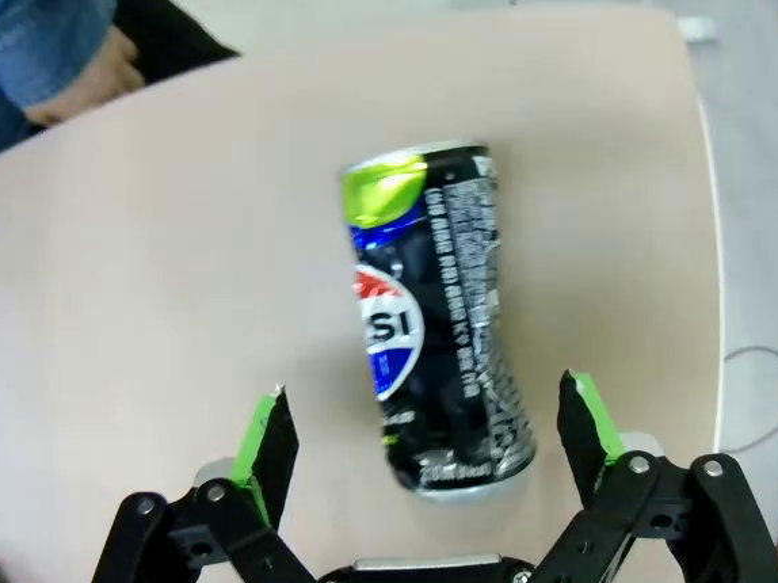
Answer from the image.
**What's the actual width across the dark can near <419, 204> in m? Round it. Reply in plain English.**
Width-wise, the dark can near <419, 204> comes in at 0.04 metres.

